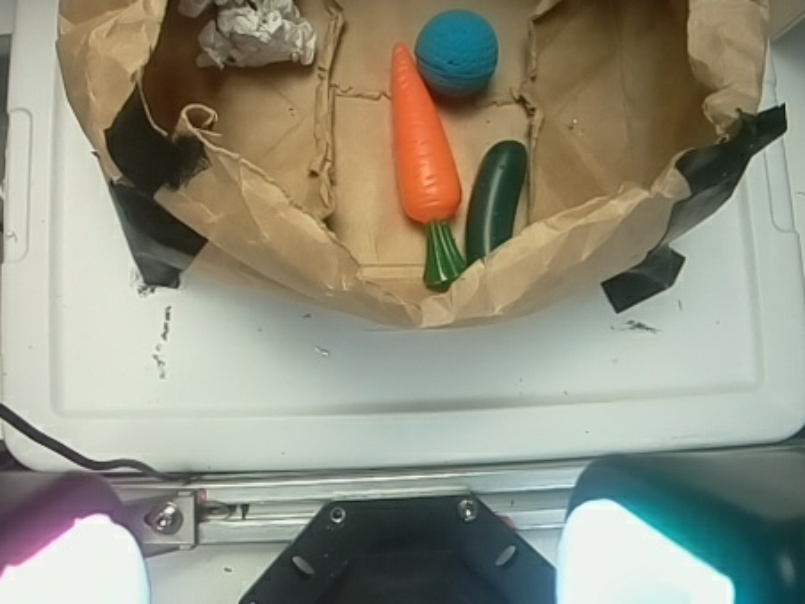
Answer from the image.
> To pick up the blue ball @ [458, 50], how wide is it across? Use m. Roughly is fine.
0.04m
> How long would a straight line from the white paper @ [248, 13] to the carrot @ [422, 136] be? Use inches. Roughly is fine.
4in
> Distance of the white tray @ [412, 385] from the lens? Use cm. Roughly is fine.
29cm
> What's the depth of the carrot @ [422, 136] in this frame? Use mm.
285mm
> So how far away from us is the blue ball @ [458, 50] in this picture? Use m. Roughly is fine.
0.27m
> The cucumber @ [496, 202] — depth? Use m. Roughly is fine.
0.28m
